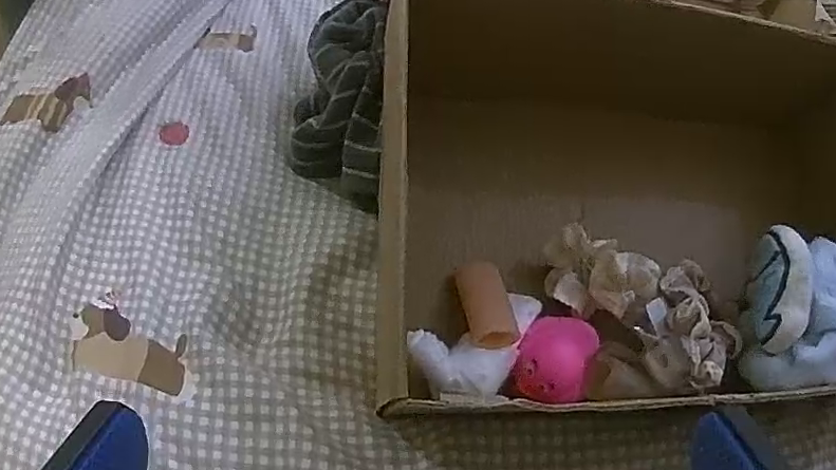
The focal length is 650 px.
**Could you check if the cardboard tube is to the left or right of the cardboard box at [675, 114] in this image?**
left

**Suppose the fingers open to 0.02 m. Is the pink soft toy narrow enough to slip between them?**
no

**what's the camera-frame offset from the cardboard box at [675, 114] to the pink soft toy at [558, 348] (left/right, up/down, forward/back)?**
0.095 m left, 0.123 m down, 0.089 m back

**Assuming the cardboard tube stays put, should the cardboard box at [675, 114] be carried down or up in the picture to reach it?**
down

